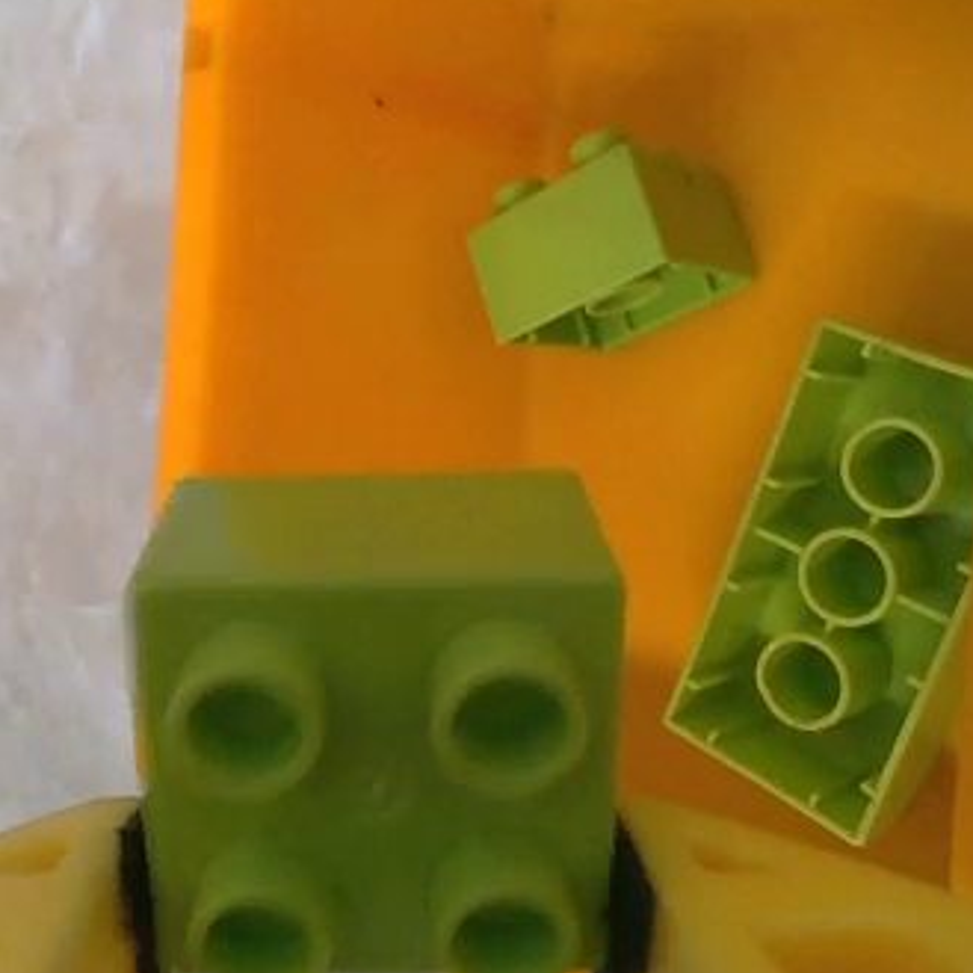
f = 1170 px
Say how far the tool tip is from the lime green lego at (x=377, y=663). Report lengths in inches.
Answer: 1
